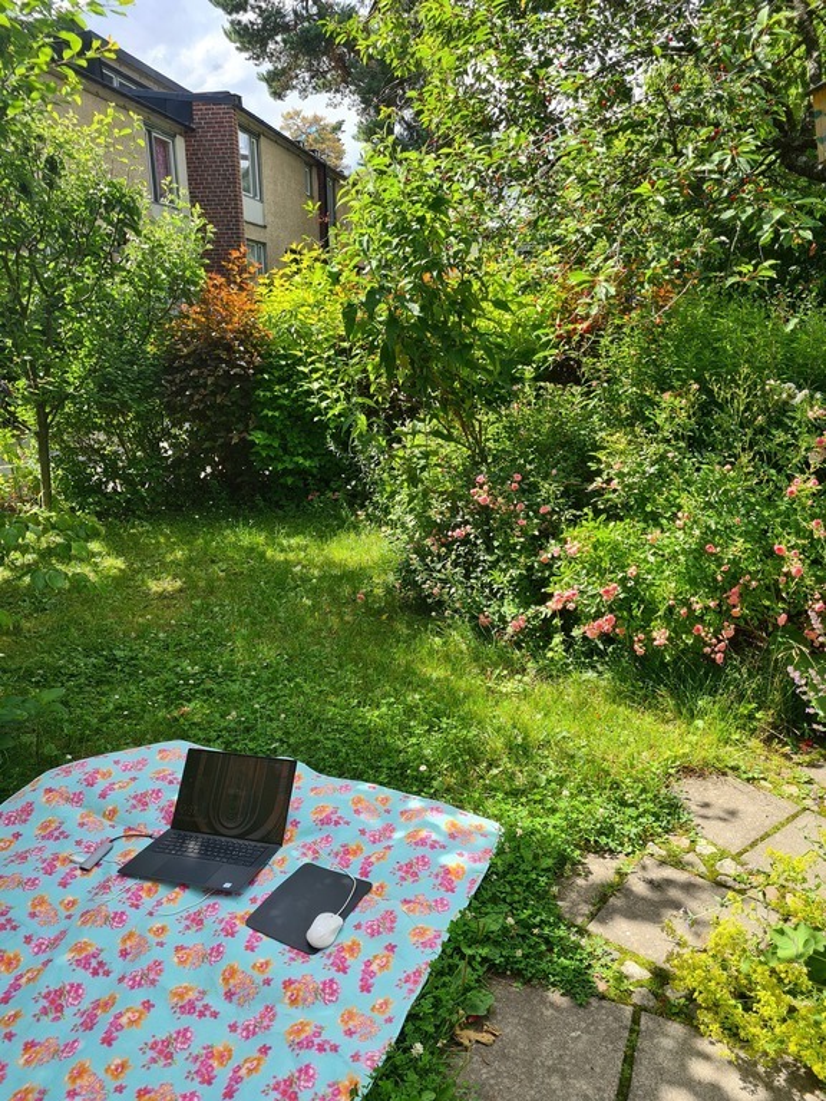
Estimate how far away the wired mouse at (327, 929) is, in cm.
191.7
